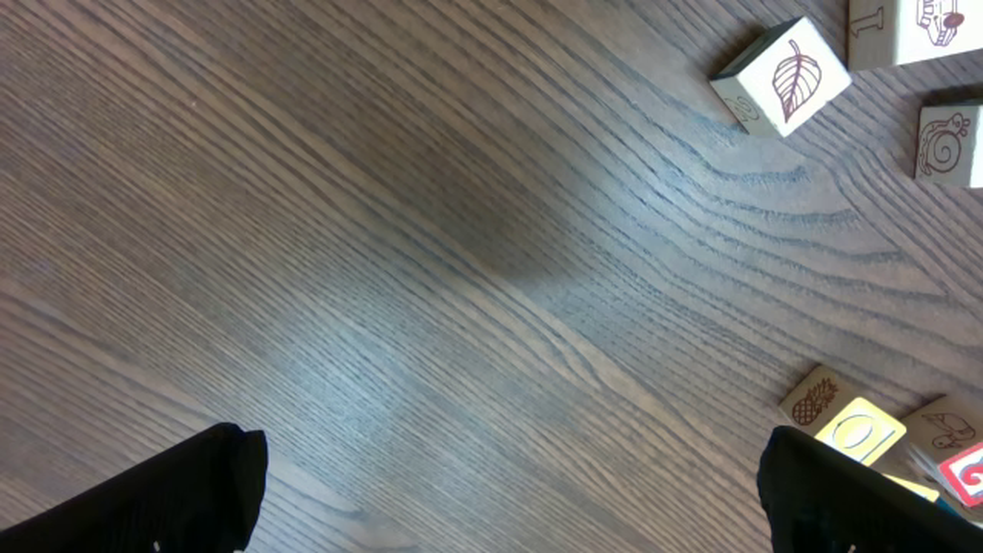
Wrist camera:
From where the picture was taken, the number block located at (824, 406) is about 224 mm away.
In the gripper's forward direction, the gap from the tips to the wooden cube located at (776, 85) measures 120 mm.
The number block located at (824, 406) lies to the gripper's right.
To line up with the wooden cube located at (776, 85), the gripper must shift right.
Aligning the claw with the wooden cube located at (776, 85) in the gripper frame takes 102 mm to the right and 56 mm up.
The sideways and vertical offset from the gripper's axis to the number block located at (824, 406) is 151 mm to the right and 79 mm down.
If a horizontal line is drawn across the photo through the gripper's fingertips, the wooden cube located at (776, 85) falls above it.
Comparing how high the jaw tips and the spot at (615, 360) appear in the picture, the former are lower.
